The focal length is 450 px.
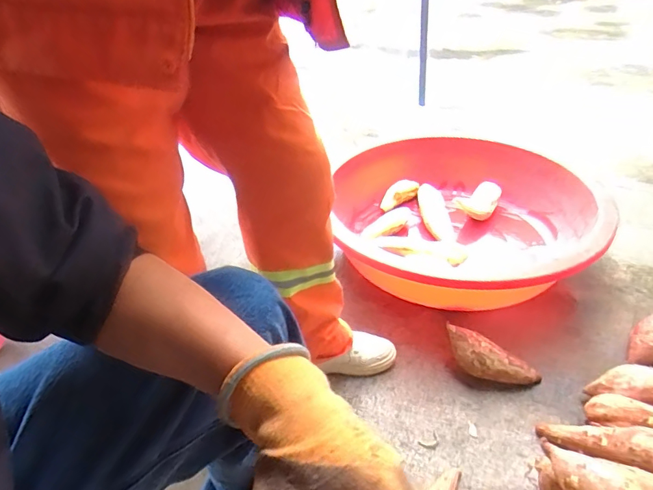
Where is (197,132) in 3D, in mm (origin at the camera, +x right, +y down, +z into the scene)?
(-162, -141, 559)

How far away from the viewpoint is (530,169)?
4.278 ft

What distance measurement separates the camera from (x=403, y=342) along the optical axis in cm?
100.8

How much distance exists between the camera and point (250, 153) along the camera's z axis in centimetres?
59.3

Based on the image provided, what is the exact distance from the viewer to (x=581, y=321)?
3.358 feet

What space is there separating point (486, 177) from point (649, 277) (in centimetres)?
47.4

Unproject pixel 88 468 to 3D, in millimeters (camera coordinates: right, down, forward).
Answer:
(-193, 181, 357)

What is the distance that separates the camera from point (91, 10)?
0.336m

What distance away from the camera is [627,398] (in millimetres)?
775

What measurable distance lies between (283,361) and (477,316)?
0.808 metres

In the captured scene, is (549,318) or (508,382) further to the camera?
(549,318)

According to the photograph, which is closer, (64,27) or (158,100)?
(64,27)

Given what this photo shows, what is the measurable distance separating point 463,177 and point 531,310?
0.484m

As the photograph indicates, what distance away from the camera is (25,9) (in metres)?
0.330

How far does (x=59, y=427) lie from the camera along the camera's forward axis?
0.359 metres

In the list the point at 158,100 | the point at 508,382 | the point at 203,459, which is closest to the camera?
the point at 203,459

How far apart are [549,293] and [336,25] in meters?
0.861

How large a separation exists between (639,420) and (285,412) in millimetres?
710

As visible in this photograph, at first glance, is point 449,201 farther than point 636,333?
Yes

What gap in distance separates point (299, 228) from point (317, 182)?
3.99 inches

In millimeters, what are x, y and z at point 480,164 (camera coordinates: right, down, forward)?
(453, -239, 1351)

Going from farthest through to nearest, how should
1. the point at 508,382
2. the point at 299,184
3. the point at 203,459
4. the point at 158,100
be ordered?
the point at 508,382, the point at 299,184, the point at 158,100, the point at 203,459

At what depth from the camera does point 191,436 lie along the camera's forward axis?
0.388 metres
